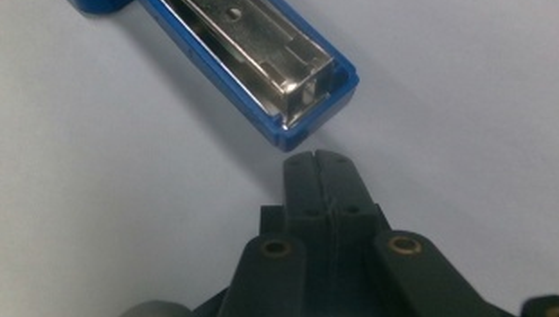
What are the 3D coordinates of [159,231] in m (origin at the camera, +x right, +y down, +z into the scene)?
(-0.034, 0.021, 0.110)

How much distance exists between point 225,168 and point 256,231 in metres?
0.021

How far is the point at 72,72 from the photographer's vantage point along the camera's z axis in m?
0.125

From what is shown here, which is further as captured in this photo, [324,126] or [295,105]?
[324,126]

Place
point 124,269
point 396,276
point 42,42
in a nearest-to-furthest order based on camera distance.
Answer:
point 396,276
point 124,269
point 42,42

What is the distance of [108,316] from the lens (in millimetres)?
104

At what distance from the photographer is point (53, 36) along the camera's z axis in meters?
0.129

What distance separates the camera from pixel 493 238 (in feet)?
0.358

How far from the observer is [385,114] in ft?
0.394

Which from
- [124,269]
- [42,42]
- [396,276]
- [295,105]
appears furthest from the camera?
[42,42]

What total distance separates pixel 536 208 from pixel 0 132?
16.1 cm

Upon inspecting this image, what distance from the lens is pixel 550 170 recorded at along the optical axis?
0.115m

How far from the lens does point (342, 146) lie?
117 millimetres

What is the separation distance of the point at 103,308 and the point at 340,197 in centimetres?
7.3

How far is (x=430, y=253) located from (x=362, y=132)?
0.188ft

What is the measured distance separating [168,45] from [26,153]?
0.054 meters

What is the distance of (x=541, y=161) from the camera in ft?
0.379

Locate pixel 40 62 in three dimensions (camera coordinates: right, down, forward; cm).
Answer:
(-7.7, -3.1, 12.6)

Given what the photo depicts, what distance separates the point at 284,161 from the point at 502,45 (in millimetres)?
81

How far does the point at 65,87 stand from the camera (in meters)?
0.123

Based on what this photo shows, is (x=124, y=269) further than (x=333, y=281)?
Yes

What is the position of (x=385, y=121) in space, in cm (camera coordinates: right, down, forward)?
(3.2, -1.1, 11.9)
